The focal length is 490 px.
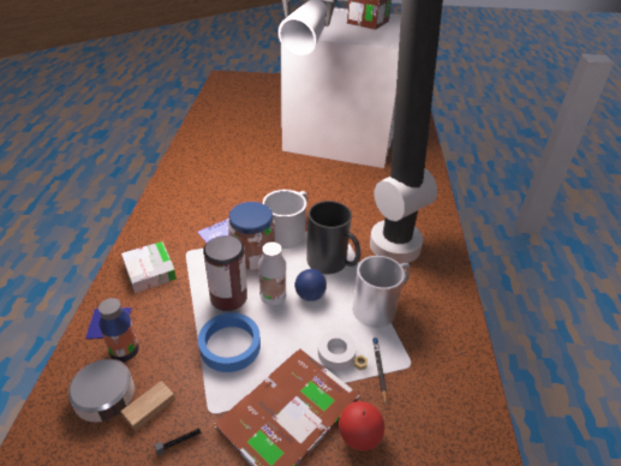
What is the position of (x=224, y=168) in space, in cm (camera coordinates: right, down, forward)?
(-20.9, -15.5, 117.5)

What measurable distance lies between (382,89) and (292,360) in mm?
628

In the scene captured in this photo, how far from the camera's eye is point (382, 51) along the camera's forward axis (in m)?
1.021

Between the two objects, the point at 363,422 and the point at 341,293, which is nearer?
the point at 363,422

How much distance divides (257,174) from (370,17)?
0.436 metres

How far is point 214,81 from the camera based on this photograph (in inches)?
61.04

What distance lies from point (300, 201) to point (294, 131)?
0.969 ft

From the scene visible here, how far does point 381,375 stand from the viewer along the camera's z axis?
0.751 meters

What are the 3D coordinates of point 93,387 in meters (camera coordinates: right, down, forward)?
(-0.306, 0.217, 0.688)

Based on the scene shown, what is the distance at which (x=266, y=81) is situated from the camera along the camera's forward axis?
5.123 feet

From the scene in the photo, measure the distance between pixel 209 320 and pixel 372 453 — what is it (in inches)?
12.55

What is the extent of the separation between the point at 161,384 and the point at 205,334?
0.102 m

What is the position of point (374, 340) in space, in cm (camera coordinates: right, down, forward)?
(10.2, 17.3, 79.9)

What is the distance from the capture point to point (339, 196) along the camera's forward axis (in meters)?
1.106

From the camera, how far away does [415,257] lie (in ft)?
3.112

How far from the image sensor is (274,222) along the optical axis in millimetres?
896

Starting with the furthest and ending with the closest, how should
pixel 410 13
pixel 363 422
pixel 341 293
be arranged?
1. pixel 341 293
2. pixel 410 13
3. pixel 363 422

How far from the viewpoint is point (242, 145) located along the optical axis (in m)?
1.257

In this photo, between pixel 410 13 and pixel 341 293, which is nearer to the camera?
pixel 410 13

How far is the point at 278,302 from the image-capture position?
85.5 centimetres

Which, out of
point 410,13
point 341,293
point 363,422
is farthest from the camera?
point 341,293

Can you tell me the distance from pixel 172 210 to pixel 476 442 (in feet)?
2.359
